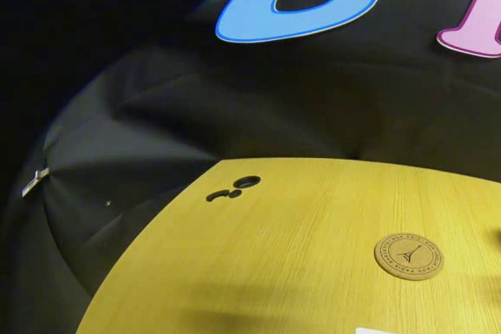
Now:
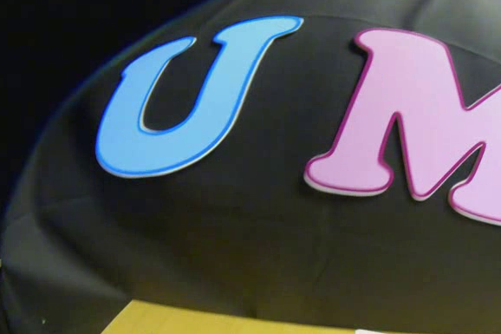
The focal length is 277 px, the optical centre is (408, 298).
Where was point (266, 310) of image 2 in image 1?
[376, 150]
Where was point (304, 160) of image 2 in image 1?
[437, 29]
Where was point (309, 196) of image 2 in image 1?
[438, 53]
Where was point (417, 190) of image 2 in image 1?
out of view
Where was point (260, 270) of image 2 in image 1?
[380, 110]
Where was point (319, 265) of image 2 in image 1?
[438, 108]
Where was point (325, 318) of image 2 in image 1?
[432, 161]
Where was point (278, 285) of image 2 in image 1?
[395, 125]
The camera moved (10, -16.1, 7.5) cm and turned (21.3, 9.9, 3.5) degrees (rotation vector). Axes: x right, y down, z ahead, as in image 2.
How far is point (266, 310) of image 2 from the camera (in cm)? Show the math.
Match in image 1: (376, 150)
Lens distortion: too large to triangulate
Estimated depth ≈ 48.2 cm
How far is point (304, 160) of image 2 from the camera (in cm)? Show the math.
Match in image 1: (437, 29)
Lens distortion: too large to triangulate
Estimated depth ≈ 30.9 cm
